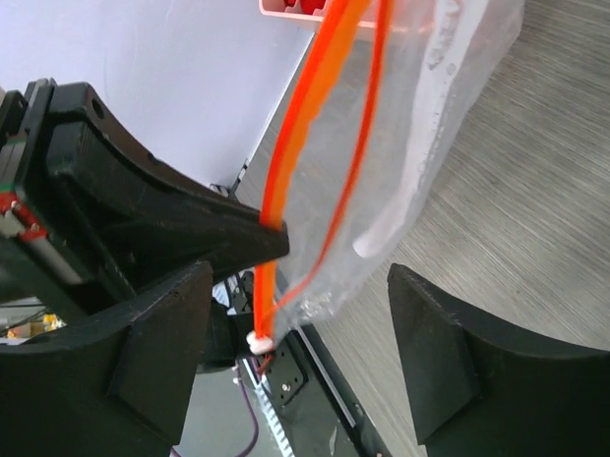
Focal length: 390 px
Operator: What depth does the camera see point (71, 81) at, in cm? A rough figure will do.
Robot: About 51cm
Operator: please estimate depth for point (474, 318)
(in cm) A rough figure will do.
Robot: About 9cm
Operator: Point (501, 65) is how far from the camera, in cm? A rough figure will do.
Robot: About 34cm
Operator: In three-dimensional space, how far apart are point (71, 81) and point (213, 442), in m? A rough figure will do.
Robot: About 0.60m
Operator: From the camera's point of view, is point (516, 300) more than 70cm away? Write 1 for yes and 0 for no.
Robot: 0
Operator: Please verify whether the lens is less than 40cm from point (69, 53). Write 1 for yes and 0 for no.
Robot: 0
